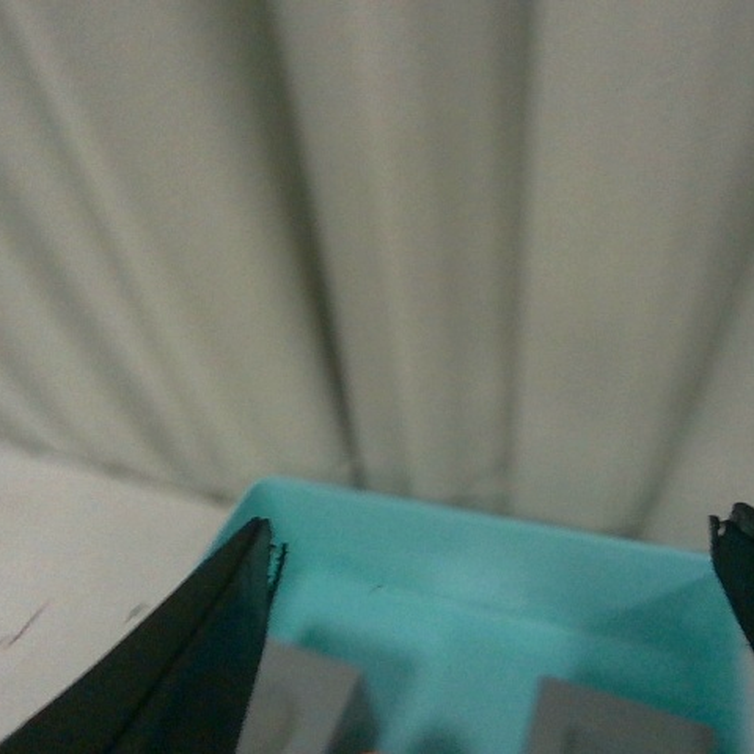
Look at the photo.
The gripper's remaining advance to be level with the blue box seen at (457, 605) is 23.9 cm.
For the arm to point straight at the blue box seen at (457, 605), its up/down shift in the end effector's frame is 29.9 cm down.
